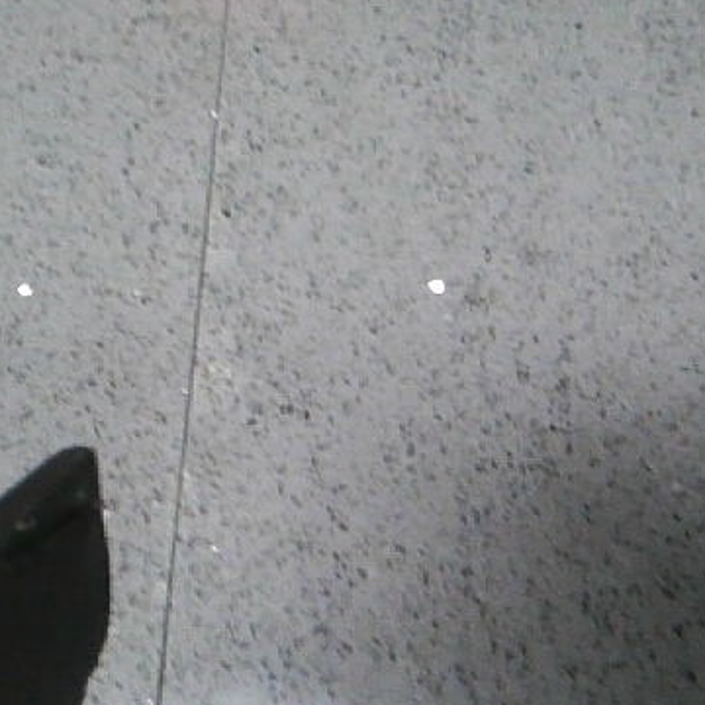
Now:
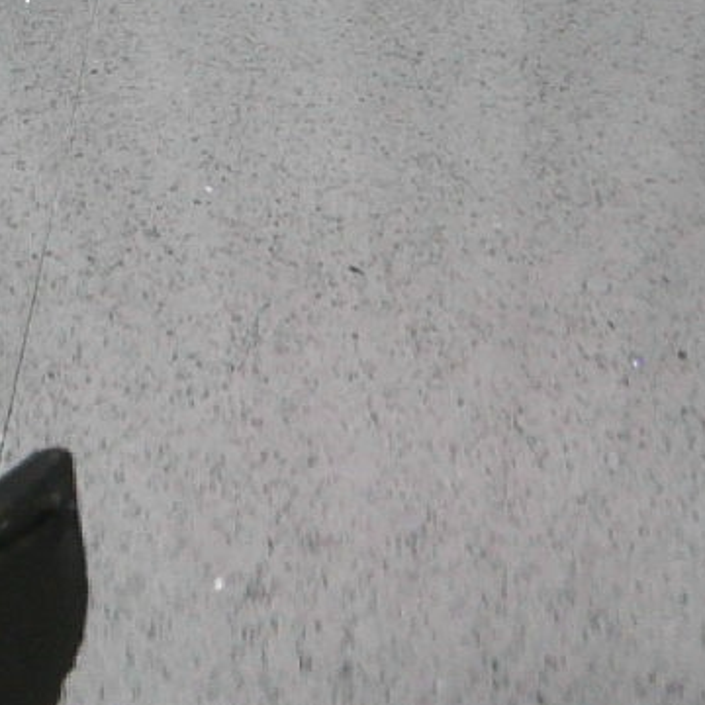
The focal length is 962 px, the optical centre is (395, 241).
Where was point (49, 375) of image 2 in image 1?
[258, 49]
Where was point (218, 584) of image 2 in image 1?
[436, 282]
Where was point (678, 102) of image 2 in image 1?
out of view
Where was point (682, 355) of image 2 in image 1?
out of view
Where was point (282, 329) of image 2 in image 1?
[501, 15]
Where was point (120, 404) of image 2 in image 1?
[331, 88]
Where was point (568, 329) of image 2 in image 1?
out of view
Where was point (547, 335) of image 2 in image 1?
out of view
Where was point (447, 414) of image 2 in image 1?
[680, 125]
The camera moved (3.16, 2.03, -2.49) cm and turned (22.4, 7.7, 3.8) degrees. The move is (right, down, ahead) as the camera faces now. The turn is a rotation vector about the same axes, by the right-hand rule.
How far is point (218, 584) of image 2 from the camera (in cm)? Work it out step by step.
Same point in image 1: (436, 282)
Lens distortion: small
With the camera's turn undone = (436, 282) rotated by (-22.4, -7.7, -3.8) degrees = (319, 689)
Disparity in y = 689 - 584 = 105 px
Pixels from centre = 689 - 241 = 448 px
Depth = (focal length * move down - pixels from centre * move ahead) / disparity = (962 * 2.03 - 448 * (-2.49)) / 105 = (1952.86 - (-1115.52)) / 105 = 3068.38 / 105 = 29.2 cm
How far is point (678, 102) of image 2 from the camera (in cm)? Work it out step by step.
Same point in image 1: out of view, so can't triangulate
Estimated depth: about 45.3 cm
